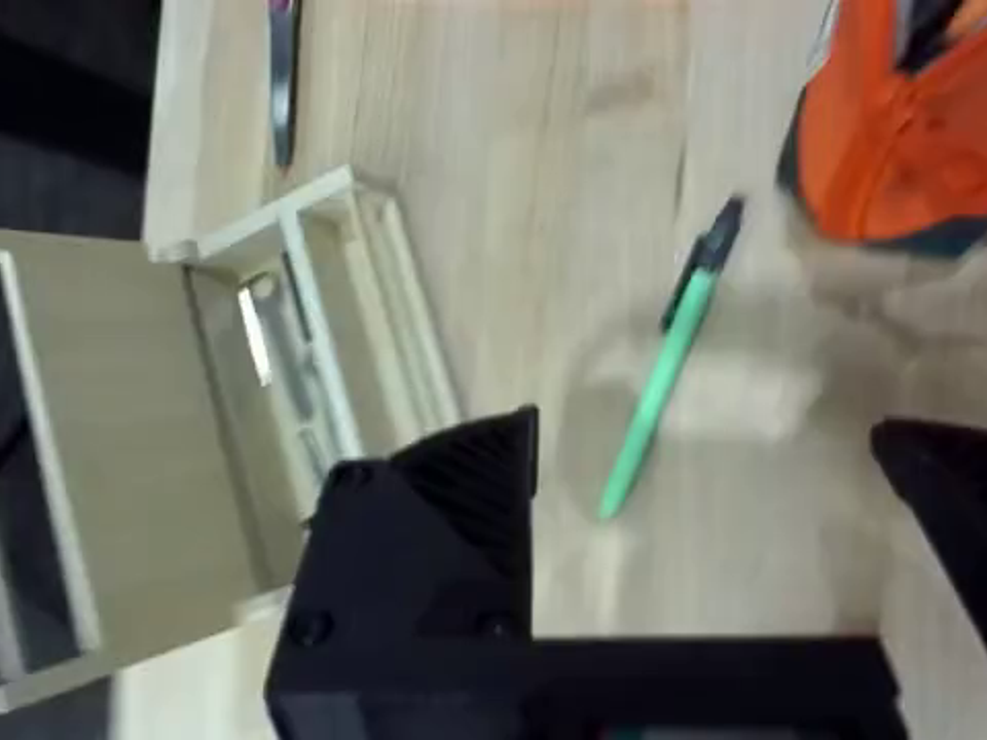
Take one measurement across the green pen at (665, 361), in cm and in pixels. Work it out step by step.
Actual span ≈ 14.9 cm
Edge pixels: (600, 518), (735, 196)
Span in the image = √((735 − 600)² + (518 − 196)²) = 349 px
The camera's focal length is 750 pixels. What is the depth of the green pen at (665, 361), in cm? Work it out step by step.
Depth = focal length × actual span / span in the image = 750 × 14.9 / 349 = 32.0 cm
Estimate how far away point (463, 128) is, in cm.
36.6
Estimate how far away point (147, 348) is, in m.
0.342
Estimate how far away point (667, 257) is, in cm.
32.6
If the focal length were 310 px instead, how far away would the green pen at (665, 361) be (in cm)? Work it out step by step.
Depth = focal length × actual span / span in the image = 310 × 14.9 / 349 = 13.2 cm
